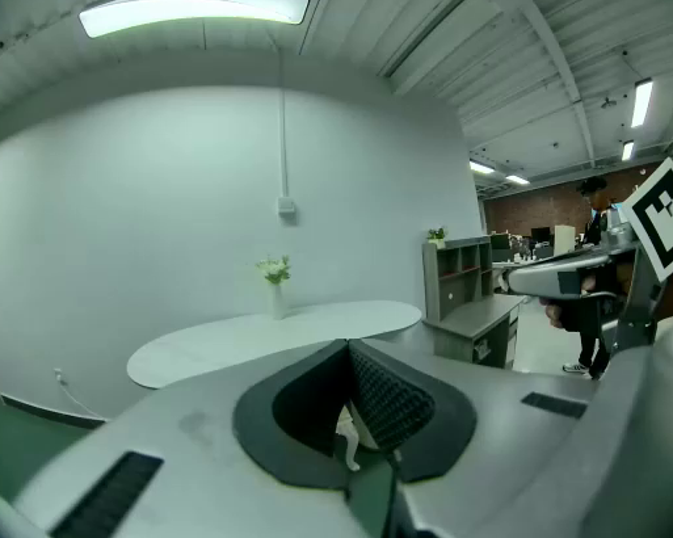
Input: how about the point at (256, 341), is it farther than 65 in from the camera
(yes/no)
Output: No
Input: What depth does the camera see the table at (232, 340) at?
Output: Roughly 27.2 in
